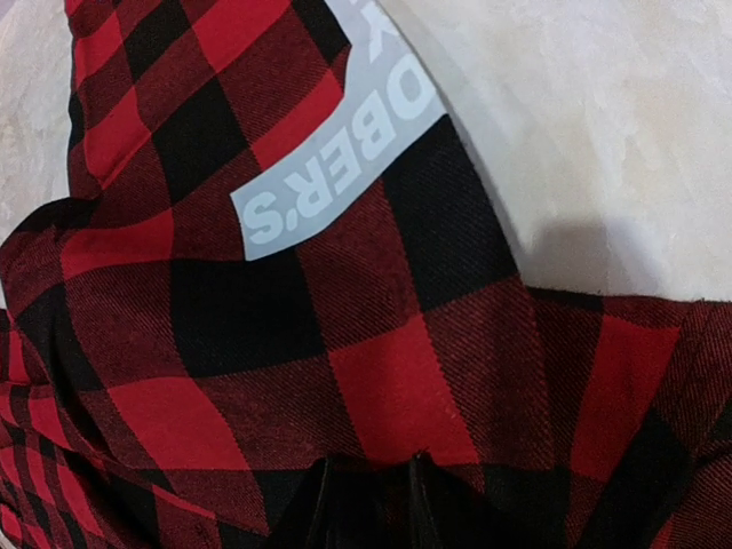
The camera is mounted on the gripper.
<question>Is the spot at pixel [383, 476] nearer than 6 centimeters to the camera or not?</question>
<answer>nope</answer>
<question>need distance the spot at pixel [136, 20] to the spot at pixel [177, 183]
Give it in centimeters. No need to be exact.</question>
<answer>11</answer>
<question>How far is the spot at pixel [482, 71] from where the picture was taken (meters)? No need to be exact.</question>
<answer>0.10</answer>
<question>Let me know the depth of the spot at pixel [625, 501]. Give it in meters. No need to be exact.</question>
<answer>0.07</answer>
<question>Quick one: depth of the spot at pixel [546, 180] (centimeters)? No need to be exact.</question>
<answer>9</answer>
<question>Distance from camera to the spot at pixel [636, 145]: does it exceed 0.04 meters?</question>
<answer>yep</answer>
